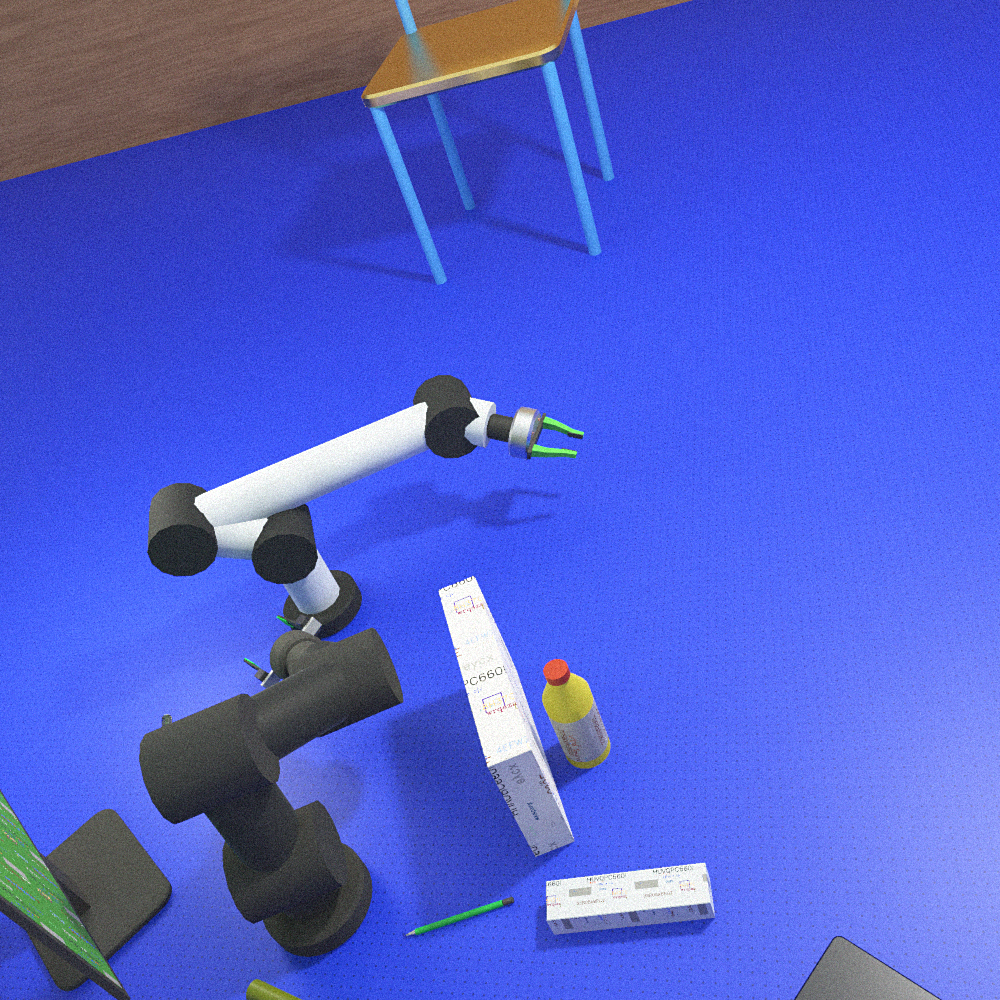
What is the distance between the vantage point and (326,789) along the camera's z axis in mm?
1320

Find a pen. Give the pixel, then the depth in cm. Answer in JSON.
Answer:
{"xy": [461, 916], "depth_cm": 112.1}

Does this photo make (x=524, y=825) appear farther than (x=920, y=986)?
Yes

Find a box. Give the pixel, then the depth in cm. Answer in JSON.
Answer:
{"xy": [504, 719], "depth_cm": 107.4}

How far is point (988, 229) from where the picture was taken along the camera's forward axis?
1836 mm

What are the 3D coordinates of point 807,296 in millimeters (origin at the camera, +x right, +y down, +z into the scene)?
(584, -387, 1847)

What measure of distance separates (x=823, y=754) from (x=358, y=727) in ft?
2.069

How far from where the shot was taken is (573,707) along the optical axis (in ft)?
3.776

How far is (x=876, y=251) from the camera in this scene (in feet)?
6.204

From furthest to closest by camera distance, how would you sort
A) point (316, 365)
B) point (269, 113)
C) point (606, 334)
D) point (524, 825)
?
point (269, 113)
point (316, 365)
point (606, 334)
point (524, 825)

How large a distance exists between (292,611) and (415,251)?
1260mm

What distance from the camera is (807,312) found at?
1.809 meters

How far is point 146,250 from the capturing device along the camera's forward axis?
3103 millimetres

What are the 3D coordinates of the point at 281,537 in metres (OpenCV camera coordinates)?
(-0.318, 0.055, 1.415)

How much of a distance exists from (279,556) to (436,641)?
0.871 feet

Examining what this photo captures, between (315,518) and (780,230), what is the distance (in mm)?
1143

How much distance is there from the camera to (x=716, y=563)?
55.75 inches

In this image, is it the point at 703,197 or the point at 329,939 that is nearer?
the point at 329,939

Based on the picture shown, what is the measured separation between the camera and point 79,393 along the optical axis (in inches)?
97.13
